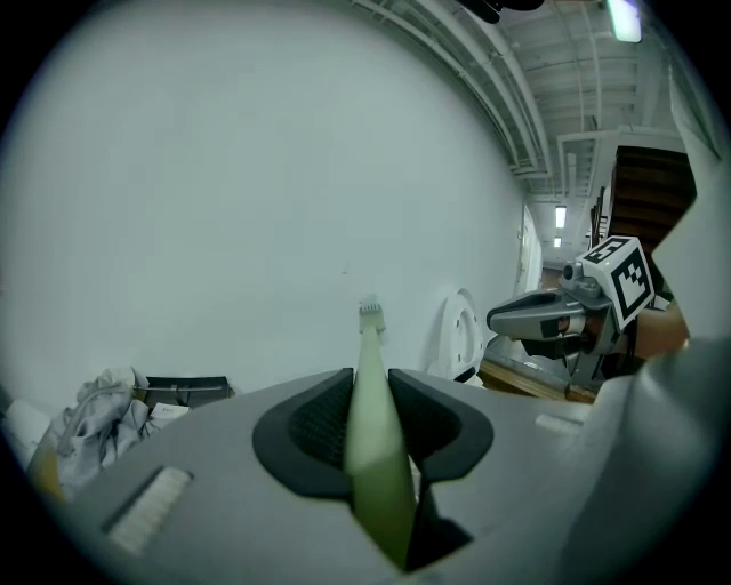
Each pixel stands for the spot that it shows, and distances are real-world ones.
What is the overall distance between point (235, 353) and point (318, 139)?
665mm

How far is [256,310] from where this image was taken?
1.380 ft

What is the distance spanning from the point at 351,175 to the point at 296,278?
1.192 feet

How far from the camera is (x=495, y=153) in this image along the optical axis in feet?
3.75

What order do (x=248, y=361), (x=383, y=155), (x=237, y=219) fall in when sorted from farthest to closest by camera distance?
1. (x=383, y=155)
2. (x=248, y=361)
3. (x=237, y=219)

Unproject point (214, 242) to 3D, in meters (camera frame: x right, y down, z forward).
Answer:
(-0.375, -0.114, 0.331)

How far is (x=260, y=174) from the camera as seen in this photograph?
0.35 meters

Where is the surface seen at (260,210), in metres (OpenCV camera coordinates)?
(-0.274, -0.202, 0.378)

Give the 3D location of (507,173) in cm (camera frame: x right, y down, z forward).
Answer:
(154.3, -129.1, 137.9)

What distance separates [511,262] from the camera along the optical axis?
1.67 meters

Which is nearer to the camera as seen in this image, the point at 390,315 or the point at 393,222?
the point at 393,222

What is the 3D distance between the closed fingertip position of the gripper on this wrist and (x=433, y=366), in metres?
0.95

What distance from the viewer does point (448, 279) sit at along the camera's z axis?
0.89 metres

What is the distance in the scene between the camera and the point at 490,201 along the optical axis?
111.1cm

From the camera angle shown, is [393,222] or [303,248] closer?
[303,248]

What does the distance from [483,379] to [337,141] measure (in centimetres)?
203.2

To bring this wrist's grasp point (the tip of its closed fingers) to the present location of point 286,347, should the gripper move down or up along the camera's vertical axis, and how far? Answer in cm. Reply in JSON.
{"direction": "down", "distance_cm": 12.6}

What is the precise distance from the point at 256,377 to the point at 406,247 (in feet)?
2.29

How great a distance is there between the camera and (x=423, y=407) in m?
0.07

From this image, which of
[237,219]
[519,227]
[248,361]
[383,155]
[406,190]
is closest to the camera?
[237,219]

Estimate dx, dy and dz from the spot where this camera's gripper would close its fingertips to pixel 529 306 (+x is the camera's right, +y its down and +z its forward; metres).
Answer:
(0.202, -0.031, 0.066)

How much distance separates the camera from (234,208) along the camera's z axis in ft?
1.12

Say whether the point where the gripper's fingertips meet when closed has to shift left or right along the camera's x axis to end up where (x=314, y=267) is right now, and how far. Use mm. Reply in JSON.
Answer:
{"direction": "left", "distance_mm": 164}

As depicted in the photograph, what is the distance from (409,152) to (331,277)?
0.60m

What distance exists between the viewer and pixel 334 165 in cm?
45.1

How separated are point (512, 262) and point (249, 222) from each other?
2.44 metres

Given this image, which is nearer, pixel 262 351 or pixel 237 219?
pixel 237 219
